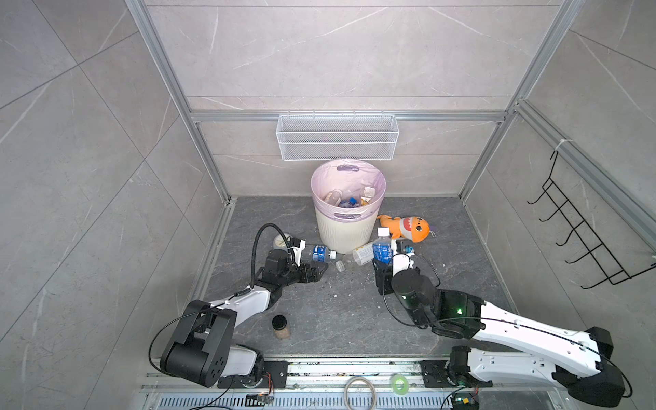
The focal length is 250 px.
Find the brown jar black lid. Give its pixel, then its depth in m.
(279, 322), 0.766 m
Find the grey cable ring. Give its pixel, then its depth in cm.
(359, 378), 73.1 cm
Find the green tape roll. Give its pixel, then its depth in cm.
(403, 391), 72.1 cm
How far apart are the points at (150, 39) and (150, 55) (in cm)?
4.4
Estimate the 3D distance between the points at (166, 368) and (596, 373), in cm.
71.5
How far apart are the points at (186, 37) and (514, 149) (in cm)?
117.3
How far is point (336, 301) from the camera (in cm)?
90.2
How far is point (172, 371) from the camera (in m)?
0.427
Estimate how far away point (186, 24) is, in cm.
72.9
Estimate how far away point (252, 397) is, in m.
0.732
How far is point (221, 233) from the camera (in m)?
1.121
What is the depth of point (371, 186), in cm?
93.9
